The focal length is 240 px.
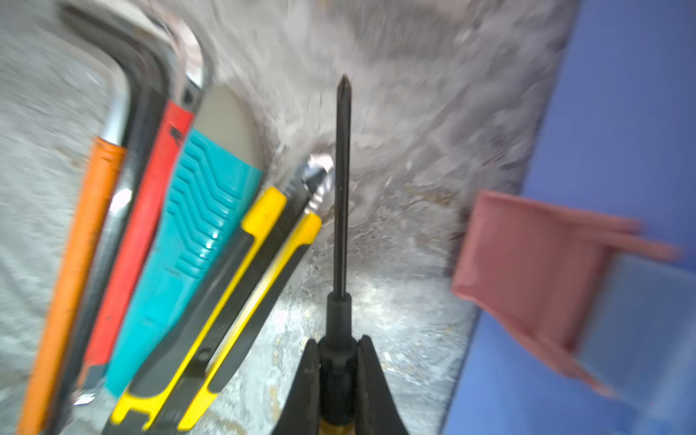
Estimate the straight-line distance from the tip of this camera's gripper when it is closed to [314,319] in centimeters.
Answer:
3.6

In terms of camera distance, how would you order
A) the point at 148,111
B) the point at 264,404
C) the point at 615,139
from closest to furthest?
the point at 615,139, the point at 148,111, the point at 264,404

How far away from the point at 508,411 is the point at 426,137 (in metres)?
0.12

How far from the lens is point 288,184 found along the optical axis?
11.6cm

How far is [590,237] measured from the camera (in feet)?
0.25

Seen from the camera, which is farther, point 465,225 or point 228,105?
point 465,225

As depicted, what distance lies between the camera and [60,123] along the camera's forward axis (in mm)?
110

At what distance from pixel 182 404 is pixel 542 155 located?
7.67 inches

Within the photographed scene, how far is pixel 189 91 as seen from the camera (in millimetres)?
107

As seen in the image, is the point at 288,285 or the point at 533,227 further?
the point at 288,285

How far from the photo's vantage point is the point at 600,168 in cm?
8.3

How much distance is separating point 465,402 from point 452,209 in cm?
9.7

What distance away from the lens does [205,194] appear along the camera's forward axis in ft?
0.33

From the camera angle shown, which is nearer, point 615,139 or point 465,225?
point 615,139

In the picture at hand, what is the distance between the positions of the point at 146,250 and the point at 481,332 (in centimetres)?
16.9

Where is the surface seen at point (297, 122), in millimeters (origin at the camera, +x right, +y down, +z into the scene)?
(-15, -39, 111)

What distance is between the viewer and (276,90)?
4.28 inches

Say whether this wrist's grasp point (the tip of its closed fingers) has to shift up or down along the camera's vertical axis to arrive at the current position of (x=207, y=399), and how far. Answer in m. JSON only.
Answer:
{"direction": "down", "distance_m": 0.032}

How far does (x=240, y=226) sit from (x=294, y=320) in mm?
58

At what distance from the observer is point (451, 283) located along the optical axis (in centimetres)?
12.8

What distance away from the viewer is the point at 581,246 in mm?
79

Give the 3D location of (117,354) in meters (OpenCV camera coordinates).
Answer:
(-0.105, 0.065, 0.119)

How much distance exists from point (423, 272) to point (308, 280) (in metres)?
0.06

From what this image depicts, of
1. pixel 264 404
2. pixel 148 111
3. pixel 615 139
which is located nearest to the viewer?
pixel 615 139

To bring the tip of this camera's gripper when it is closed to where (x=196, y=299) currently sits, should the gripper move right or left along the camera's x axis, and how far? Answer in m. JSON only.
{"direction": "left", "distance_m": 0.056}

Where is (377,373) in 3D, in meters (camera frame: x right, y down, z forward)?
(0.013, 0.041, 0.066)

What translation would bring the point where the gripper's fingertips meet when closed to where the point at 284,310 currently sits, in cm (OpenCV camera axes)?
(-2.4, -0.2, 3.4)
